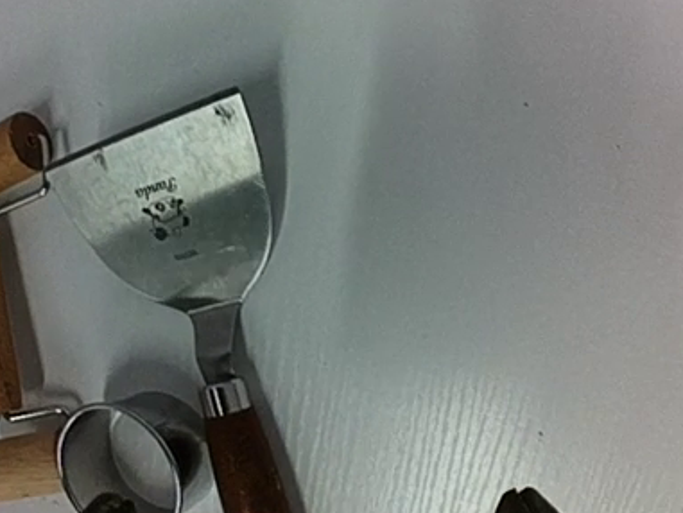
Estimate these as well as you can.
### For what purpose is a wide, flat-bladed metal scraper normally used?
It is normally used for scraping material off surfaces or for lifting and turning food on a griddle.

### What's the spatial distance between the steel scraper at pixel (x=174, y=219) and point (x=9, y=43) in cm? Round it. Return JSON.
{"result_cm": 15}

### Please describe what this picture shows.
The picture shows a metal scraper with a panda design and a dark wooden handle lying on a pale surface, beside a round metal object and other items with wooden parts.

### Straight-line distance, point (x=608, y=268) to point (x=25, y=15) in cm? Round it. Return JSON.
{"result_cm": 30}

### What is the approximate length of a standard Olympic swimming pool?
Fifty metres.

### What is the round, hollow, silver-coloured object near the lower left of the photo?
It appears to be an open metal cup or ring-shaped container.

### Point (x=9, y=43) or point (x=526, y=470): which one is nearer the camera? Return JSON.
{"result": "point (x=526, y=470)"}

